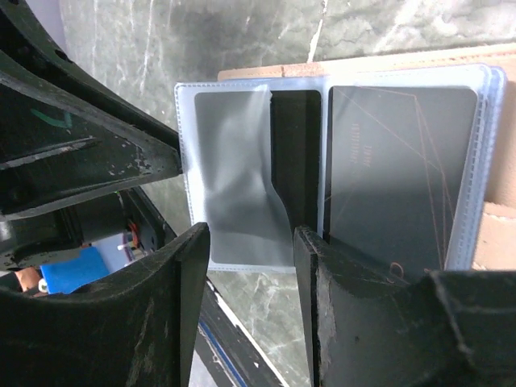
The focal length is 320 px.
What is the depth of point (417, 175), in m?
0.099
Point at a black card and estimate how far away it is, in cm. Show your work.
Position in the image: (398, 140)
Edges: (394, 276), (404, 87)
Size in pixels = sqrt((404 - 394)**2 + (276 - 87)**2) = 189 px
Real size ~ 6.5 cm
Distance = focal length * real size / size in pixels = 320 * 6.5 / 189 = 11.0 cm
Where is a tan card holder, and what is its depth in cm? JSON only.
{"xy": [495, 253], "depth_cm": 9.9}
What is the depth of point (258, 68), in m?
0.164
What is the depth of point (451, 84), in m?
0.087
